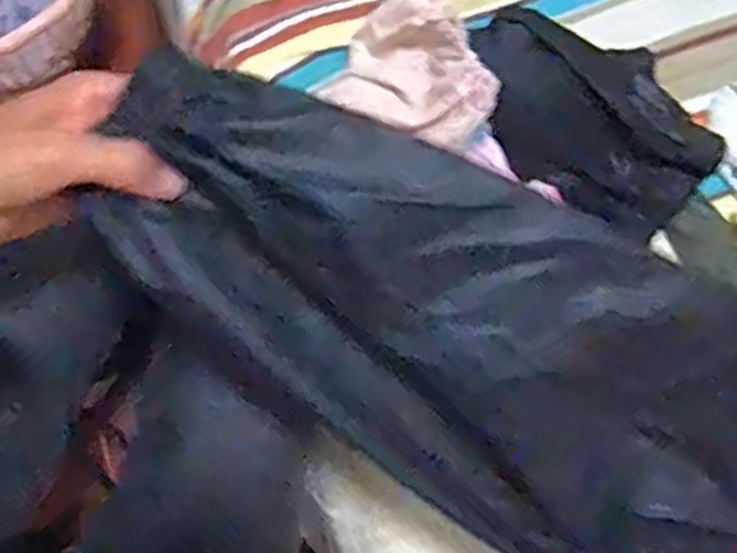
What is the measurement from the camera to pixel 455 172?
1.121 feet

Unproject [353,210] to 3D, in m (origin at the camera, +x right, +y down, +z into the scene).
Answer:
(-0.007, -0.027, 0.345)

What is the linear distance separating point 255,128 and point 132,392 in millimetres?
246

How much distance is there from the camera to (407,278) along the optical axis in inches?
13.88

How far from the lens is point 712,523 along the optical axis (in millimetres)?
398

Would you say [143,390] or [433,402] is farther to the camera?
[143,390]

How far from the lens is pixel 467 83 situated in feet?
1.593

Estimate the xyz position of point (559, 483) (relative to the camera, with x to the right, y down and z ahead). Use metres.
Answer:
(0.080, 0.087, 0.386)

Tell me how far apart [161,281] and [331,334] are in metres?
0.076

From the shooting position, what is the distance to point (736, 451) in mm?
384

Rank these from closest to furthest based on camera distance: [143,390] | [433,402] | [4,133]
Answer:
[4,133] → [433,402] → [143,390]

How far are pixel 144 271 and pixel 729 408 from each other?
247mm

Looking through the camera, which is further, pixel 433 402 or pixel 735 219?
pixel 735 219

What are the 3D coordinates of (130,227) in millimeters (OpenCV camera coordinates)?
(-101, -21, 357)

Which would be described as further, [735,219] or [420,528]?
[735,219]

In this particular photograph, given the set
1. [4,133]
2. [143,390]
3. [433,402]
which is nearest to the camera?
[4,133]

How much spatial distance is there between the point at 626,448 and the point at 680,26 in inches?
13.95

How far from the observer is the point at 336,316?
1.201ft

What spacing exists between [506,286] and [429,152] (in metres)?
0.062

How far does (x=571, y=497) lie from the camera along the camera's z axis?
1.277ft

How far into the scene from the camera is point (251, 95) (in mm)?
335

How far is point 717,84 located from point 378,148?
361mm

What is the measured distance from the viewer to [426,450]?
15.24 inches
